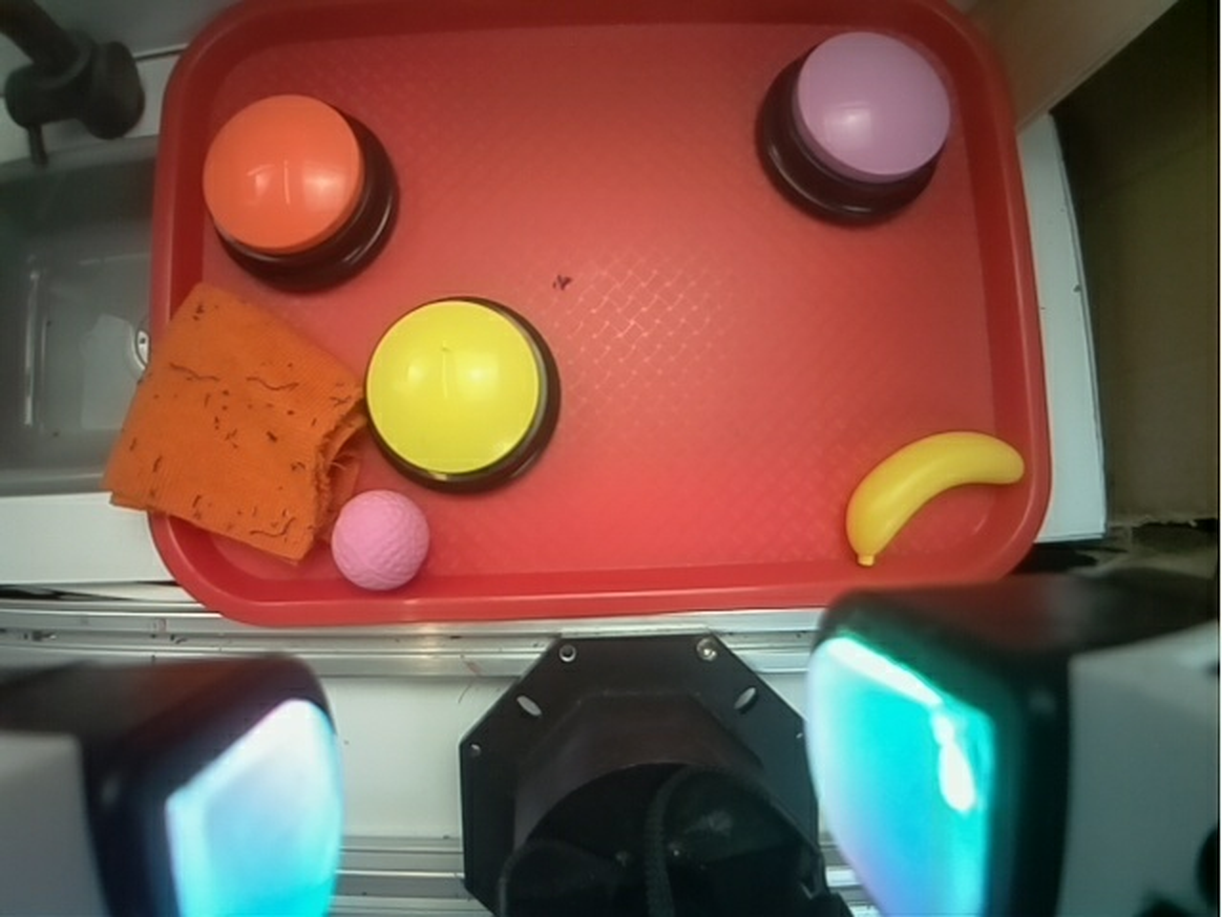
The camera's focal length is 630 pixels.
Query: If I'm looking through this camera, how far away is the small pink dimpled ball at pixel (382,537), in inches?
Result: I'd estimate 9.9 in.
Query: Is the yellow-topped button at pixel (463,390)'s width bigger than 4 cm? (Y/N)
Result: Y
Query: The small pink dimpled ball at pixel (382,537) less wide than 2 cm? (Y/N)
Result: N
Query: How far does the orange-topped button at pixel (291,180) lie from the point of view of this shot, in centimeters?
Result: It's about 25.5 cm away.
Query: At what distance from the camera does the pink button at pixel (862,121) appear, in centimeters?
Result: Looks like 25.8 cm.
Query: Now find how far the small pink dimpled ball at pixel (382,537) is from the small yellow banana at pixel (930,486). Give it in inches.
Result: Looks like 9.1 in.
